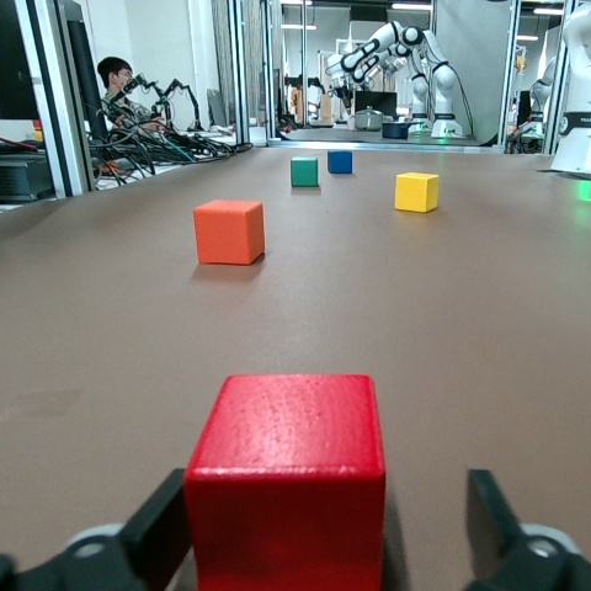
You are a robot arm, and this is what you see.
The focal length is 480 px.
Suppose both were swapped for identical balls at the same spots. Which ball would appear tinier, the red block located at (283, 477) or the orange cube located at (229, 227)?
=> the orange cube
Does the orange cube located at (229, 227) fail to be farther from the lens than the red block located at (283, 477)?
=> no
